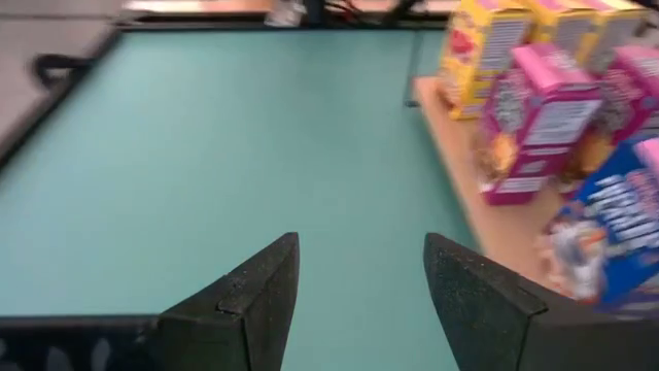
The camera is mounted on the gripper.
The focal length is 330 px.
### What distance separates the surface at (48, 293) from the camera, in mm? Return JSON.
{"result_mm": 298}

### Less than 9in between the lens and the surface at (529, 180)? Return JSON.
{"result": false}

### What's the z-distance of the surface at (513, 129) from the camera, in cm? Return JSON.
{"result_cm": 25.8}

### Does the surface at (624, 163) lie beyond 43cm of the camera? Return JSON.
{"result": false}

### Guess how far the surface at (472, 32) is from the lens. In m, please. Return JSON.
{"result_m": 0.330}

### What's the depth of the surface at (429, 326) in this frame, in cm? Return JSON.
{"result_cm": 28.4}

